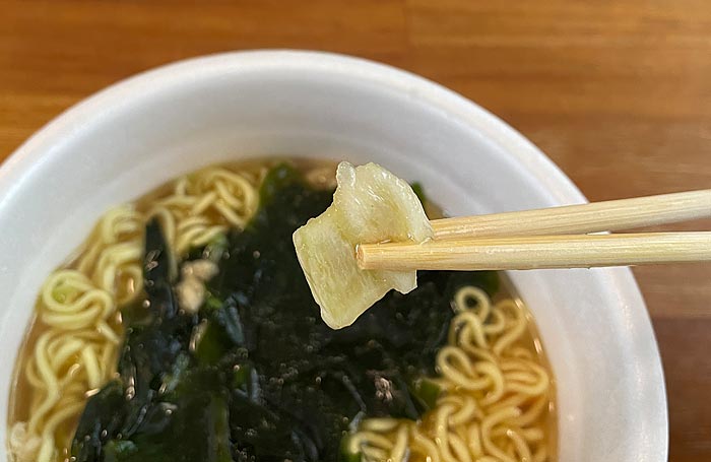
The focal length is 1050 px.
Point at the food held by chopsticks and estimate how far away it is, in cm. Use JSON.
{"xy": [354, 225], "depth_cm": 19.4}
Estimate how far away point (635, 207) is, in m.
0.20
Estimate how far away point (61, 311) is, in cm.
24.2
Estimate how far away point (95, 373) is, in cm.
23.7
